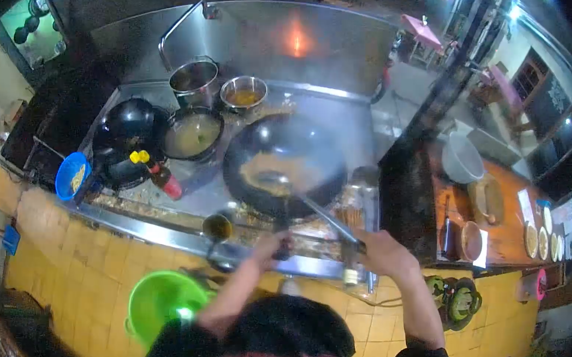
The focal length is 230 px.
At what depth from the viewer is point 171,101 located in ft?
2.907

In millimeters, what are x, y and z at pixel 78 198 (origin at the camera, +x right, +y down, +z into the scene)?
(-864, 70, 657)

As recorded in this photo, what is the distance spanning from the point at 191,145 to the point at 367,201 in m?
0.723

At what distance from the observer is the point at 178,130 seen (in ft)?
2.774

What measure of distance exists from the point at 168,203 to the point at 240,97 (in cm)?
54.0

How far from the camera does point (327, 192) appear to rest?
2.395 ft

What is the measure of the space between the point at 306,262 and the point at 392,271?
477mm

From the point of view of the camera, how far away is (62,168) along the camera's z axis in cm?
65.7

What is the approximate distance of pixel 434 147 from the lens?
781 mm

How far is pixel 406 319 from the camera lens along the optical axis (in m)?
0.306

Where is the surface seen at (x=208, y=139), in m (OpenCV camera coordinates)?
(-0.308, -0.161, 0.868)

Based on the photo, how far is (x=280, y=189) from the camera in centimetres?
69.5

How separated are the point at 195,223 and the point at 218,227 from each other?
158 millimetres

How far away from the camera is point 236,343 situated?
0.903 ft

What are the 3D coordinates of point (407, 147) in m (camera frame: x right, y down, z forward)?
(0.534, -0.141, 0.887)

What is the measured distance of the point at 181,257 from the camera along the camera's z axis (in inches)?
48.78

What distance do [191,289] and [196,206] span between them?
321mm
